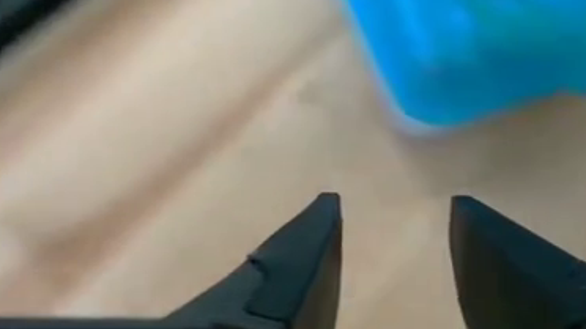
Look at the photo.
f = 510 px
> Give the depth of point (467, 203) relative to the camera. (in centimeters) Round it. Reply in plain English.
Along the camera's viewing axis, point (467, 203) is 10 centimeters out.
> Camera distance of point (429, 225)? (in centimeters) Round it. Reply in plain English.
Looking through the camera, point (429, 225) is about 20 centimeters away.
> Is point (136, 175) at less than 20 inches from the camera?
yes
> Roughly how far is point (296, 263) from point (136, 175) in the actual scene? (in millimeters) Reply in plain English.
Measured in 3D, the distance from point (296, 263) to point (136, 175) is 149 millimeters.
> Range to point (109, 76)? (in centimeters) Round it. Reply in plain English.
Relative to the camera, point (109, 76) sits at a depth of 22 centimeters.
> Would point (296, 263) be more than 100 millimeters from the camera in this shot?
no
